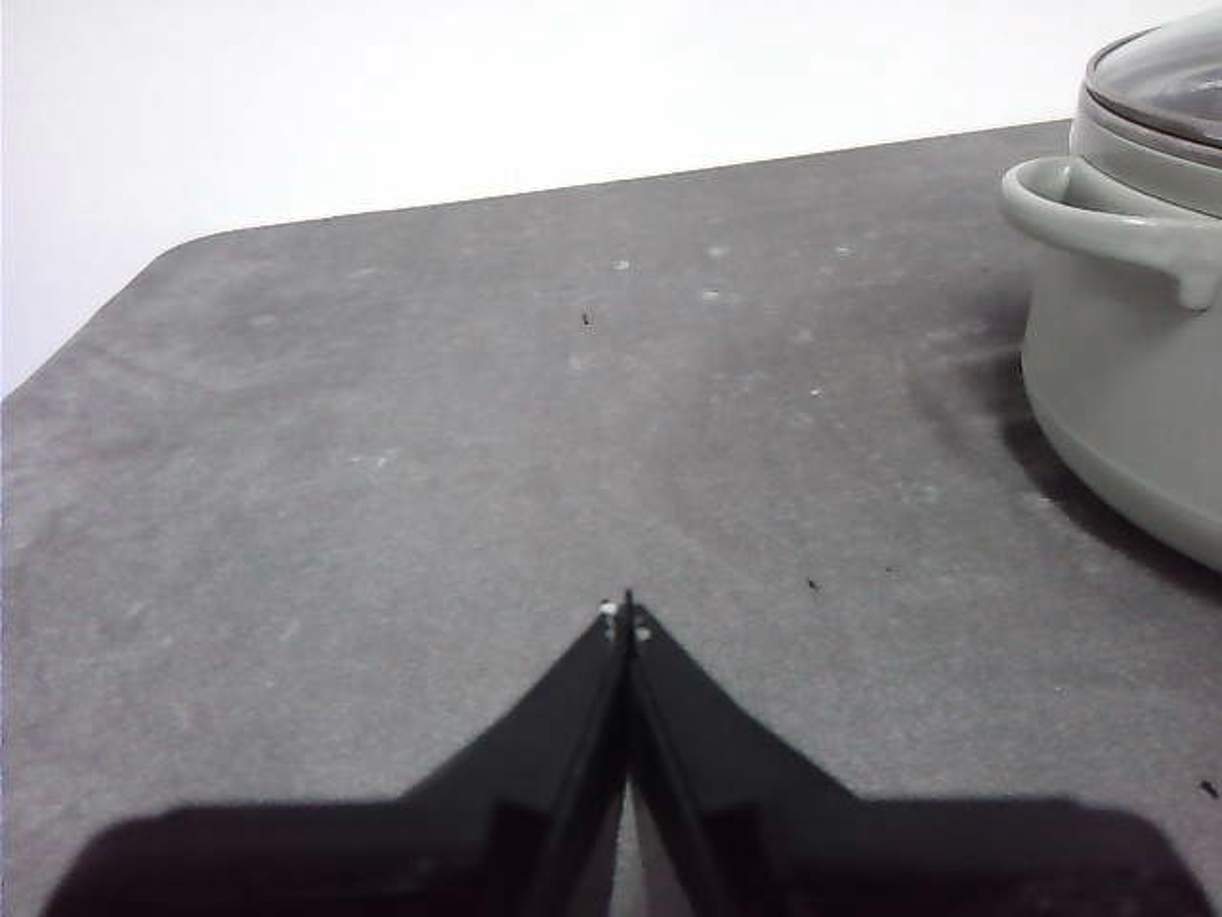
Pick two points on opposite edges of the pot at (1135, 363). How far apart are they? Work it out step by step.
Physical size: about 16.9 cm
Edges: (1111, 44), (1111, 507)
Apparent size = 507 - 44 = 463 px
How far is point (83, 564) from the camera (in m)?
0.38
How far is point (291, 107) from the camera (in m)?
0.71
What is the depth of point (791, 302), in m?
0.51
